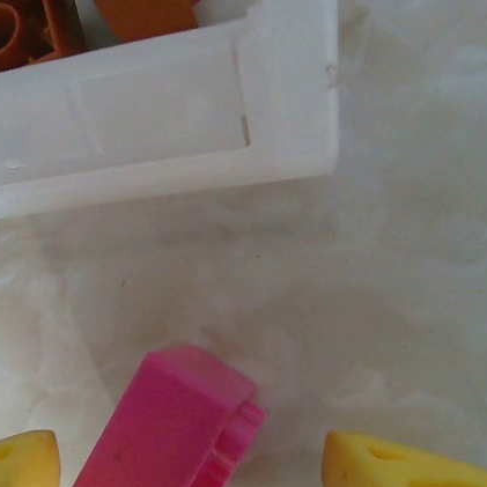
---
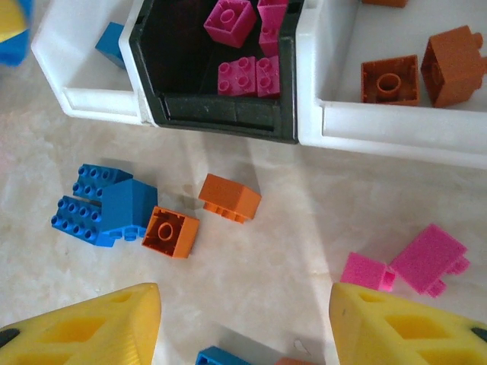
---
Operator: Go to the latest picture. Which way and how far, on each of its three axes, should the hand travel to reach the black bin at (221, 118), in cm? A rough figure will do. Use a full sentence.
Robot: For the tool tip to get to the black bin at (221, 118), move it 2 centimeters to the left, 2 centimeters up and 14 centimeters forward.
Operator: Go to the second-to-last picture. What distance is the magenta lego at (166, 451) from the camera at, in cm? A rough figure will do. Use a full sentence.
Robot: The distance between the lens and the magenta lego at (166, 451) is 8 centimeters.
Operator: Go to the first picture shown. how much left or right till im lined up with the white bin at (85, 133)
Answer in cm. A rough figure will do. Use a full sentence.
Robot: The left-right offset of the white bin at (85, 133) with respect to the end effector is 2 centimeters to the left.
